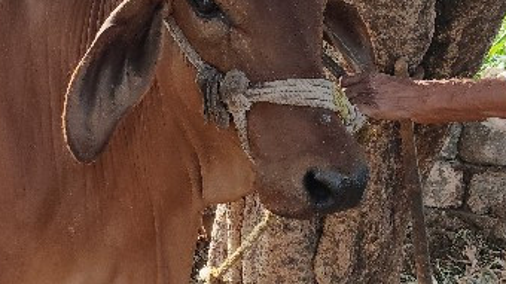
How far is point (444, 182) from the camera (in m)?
5.203
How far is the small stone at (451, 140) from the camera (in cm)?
525.8
